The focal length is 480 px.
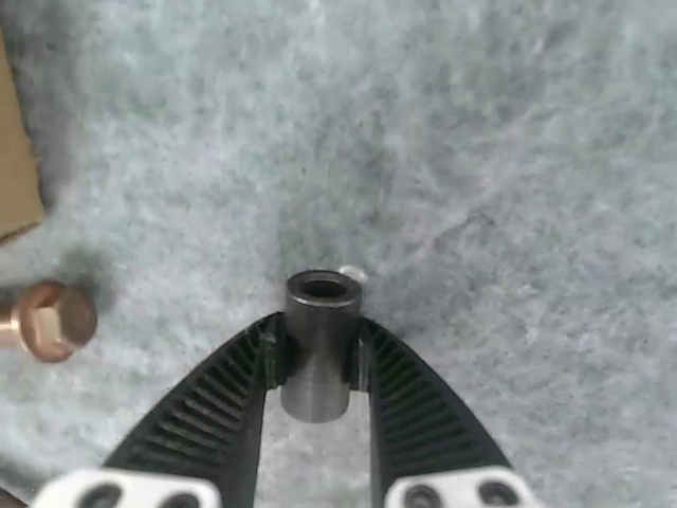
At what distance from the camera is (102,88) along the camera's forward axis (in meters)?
0.110

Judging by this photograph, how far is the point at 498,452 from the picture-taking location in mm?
83

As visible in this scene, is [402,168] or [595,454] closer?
[402,168]

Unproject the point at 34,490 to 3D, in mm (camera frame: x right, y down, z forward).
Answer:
(-96, 71, 143)

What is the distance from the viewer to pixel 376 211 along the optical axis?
0.116 m

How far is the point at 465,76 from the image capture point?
106 millimetres

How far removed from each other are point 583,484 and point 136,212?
0.475 feet

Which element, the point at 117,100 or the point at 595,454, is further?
the point at 595,454

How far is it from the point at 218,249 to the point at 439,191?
57 mm

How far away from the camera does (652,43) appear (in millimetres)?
103

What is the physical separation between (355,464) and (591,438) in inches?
2.62

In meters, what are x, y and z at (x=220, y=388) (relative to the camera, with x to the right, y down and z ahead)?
(-0.026, 0.027, 0.097)

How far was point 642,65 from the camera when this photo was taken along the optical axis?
0.340ft

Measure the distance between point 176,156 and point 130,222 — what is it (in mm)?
21

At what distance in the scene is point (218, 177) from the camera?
0.115 meters

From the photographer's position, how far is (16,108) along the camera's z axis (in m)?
0.107
